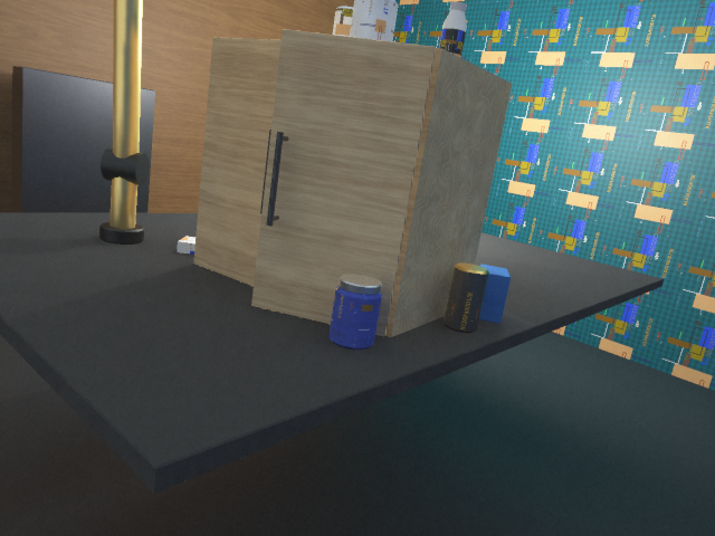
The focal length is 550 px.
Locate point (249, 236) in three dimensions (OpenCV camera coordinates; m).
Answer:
(-0.216, -0.064, 1.100)

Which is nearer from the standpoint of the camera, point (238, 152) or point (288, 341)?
point (288, 341)

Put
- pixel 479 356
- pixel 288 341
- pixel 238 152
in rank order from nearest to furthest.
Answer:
pixel 288 341 < pixel 479 356 < pixel 238 152

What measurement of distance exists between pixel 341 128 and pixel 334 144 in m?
0.027

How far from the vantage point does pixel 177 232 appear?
149.5 cm

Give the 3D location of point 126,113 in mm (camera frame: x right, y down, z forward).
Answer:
(-514, -345, 1221)

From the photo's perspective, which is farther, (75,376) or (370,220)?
(370,220)

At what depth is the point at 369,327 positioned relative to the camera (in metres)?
0.862

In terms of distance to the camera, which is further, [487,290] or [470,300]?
[487,290]

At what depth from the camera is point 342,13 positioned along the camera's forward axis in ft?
3.944

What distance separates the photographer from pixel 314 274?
0.950m

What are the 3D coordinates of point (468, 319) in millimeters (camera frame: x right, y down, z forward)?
(208, 97, 1026)

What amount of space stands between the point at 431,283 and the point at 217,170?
498 mm

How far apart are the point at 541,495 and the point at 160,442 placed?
149.4 cm

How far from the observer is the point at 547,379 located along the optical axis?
2.660m

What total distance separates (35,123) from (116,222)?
158.7 centimetres

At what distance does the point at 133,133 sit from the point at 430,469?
1312 millimetres

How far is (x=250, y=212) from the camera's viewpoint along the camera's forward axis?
1.091 meters

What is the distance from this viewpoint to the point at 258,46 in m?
1.033

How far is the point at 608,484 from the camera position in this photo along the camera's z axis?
1.834m

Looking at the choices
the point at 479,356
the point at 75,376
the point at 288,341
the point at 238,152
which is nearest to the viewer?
the point at 75,376

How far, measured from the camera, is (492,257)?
187.1cm

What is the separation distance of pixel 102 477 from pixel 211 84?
3.556ft
